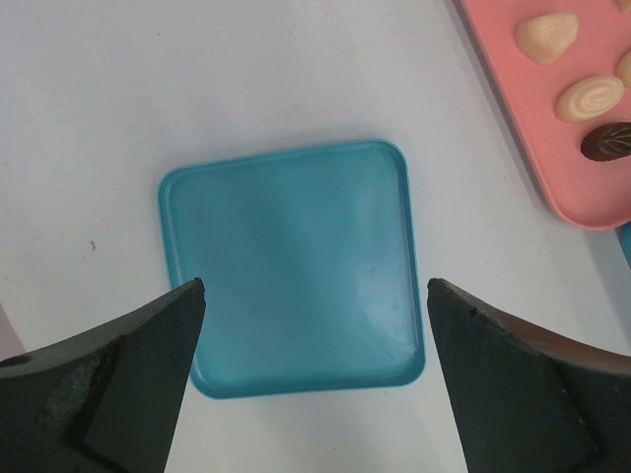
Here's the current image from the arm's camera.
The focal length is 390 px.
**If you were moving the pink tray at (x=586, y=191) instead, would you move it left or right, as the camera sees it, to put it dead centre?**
Left

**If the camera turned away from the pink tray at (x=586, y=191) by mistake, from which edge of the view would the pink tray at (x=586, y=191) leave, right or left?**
Right

